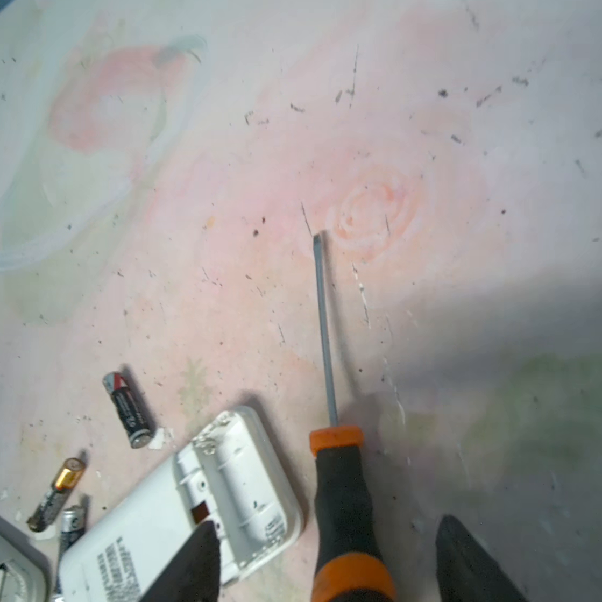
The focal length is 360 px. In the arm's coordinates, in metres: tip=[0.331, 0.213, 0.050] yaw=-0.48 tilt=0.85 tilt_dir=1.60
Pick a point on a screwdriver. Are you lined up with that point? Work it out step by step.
Screwdriver: pixel (342, 495)
Going straight down, the gripper lands at: (354, 520)
Offset right in the image ~ -0.005 m
Offset up in the image ~ 0.007 m
Image right, in the arm's axes = (cos(yaw), sin(yaw)) = (cos(-0.48), sin(-0.48)) = (0.887, -0.462)
Image up, in the arm's axes = (-sin(yaw), cos(yaw)) = (0.462, 0.887)
Move = offset right * image right + offset up * image up = -0.005 * (0.887, -0.462) + 0.007 * (0.462, 0.887) = (-0.001, 0.009) m
Goal = tip + move = (0.331, 0.213) + (-0.001, 0.009) = (0.330, 0.222) m
Distance to move = sqrt((-0.001)**2 + 0.009**2) = 0.009 m
Lined up (within 0.02 m)? 0.009 < 0.02, so yes
